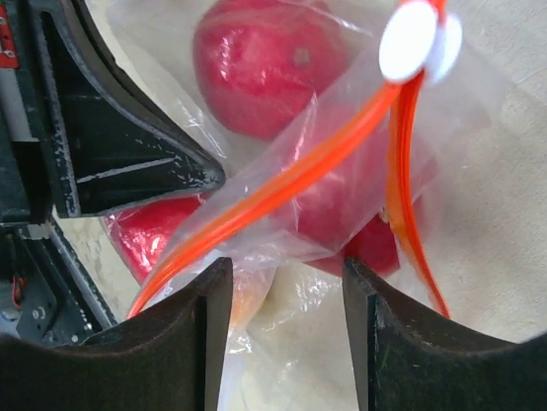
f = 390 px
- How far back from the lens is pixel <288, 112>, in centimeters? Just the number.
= 17.4
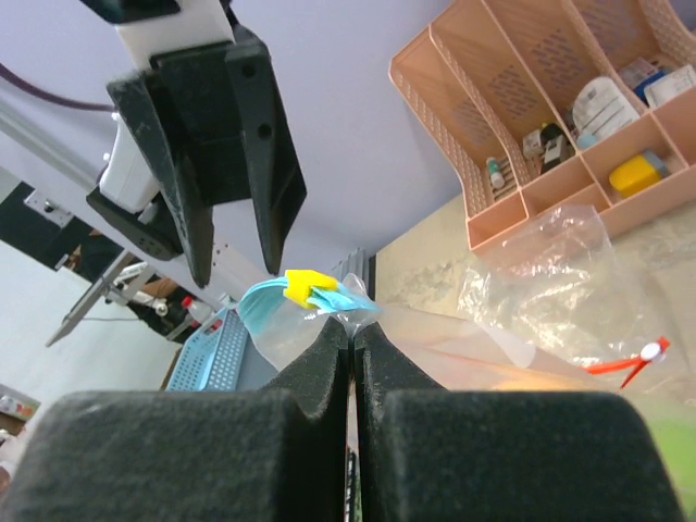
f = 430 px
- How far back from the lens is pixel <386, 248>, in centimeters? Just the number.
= 92.7
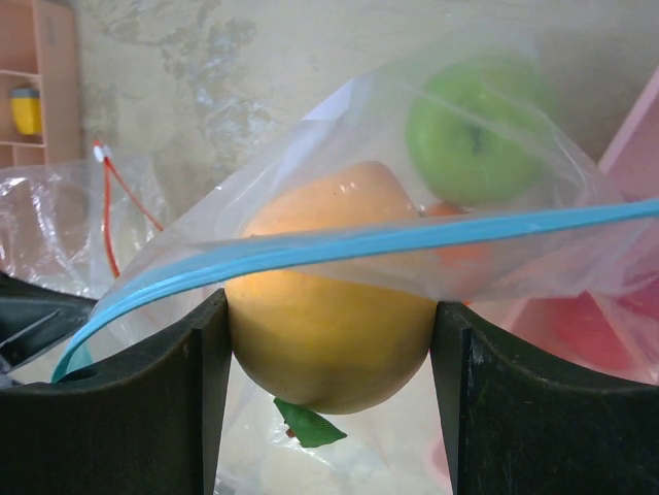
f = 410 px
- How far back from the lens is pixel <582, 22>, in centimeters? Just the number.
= 25.5
